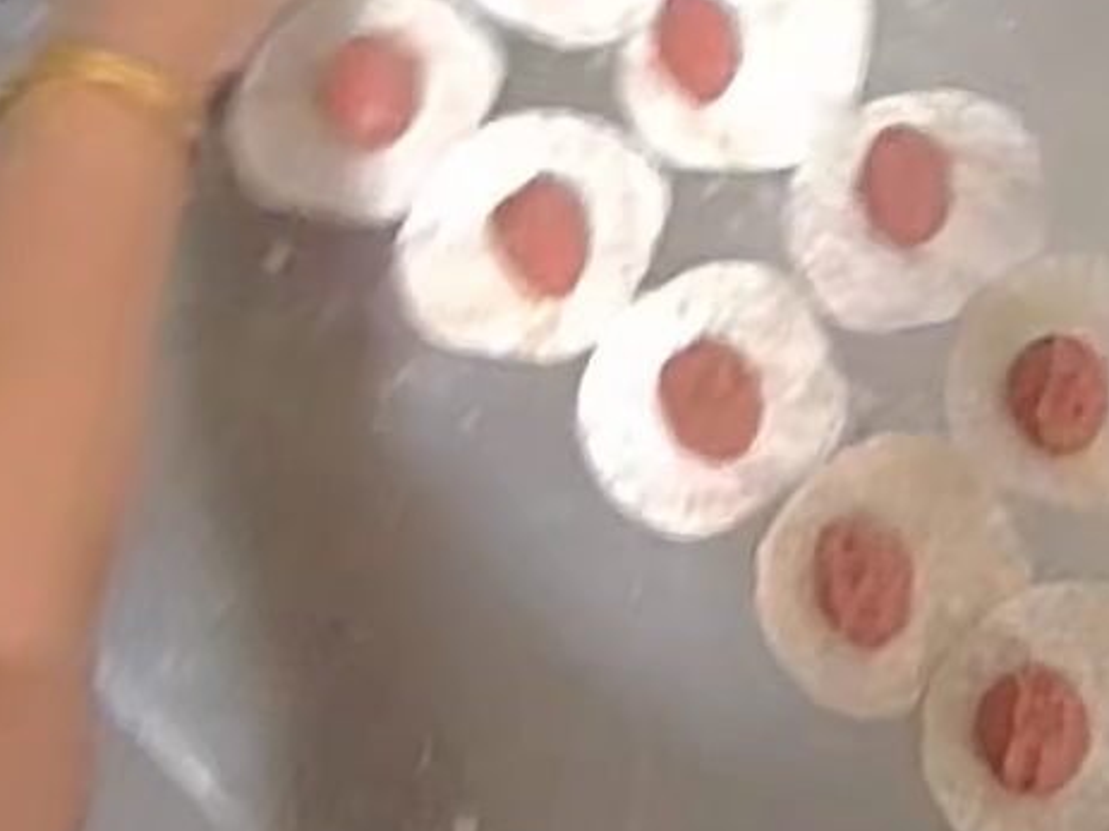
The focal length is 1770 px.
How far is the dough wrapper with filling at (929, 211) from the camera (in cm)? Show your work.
Edges: (782, 216), (1046, 216)
Real size ≈ 8.8 cm
Size in pixels = 1046 − 782 = 264 px
Depth = focal length × real size ÷ size in pixels = 1770 × 8.8 ÷ 264 = 59.0 cm
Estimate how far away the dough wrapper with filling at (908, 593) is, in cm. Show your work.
Edges: (784, 669), (982, 471)
Real size ≈ 8.8 cm
Size in pixels = √((982 − 784)² + (669 − 471)²) = 280 px
Depth = focal length × real size ÷ size in pixels = 1770 × 8.8 ÷ 280 = 55.6 cm
